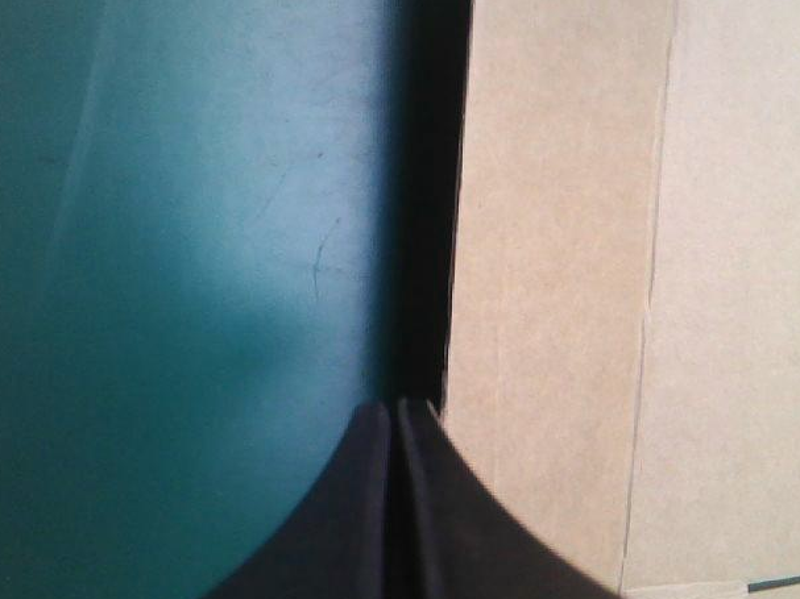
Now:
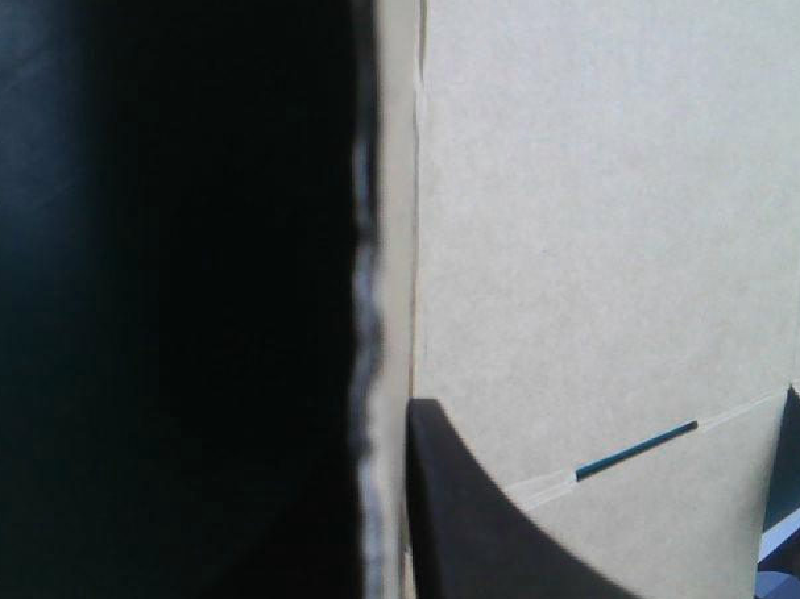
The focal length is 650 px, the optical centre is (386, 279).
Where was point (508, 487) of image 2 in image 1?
[693, 583]
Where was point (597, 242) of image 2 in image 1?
[766, 414]
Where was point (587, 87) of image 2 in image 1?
[758, 312]
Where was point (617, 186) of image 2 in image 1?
[782, 376]
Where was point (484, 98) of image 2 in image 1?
[687, 317]
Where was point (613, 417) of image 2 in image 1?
[779, 548]
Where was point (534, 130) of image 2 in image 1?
[720, 338]
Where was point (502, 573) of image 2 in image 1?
on the gripper
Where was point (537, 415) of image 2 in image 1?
[717, 533]
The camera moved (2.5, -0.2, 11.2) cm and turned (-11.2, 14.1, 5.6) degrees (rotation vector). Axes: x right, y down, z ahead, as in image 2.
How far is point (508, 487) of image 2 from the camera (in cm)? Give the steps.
Same point in image 1: (693, 583)
Lens distortion: small
Corrected for the turn = (693, 583) rotated by (11.2, -14.1, -5.6) degrees = (520, 403)
Parallax in y = 403 − 487 = -84 px
Pixels from centre = 403 − 279 = 124 px
Depth = (focal length × move down − pixels from centre × move ahead) ÷ parallax = (650 × (-0.2) − 124 × 11.2) ÷ (-84) = (-130 − 1388.8) ÷ (-84) = -1518.8 ÷ (-84) = 18.1 cm
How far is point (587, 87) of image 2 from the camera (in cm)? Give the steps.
Same point in image 1: (758, 312)
Lens distortion: small
Corrected for the turn = (758, 312) rotated by (11.2, -14.1, -5.6) degrees = (567, 161)
Parallax in y = 161 − 87 = 74 px
Pixels from centre = 161 − 279 = -118 px
Depth = (focal length × move down − pixels from centre × move ahead) ÷ parallax = (650 × (-0.2) − (-118) × 11.2) ÷ 74 = (-130 − (-1321.6)) ÷ 74 = 1191.6 ÷ 74 = 16.1 cm
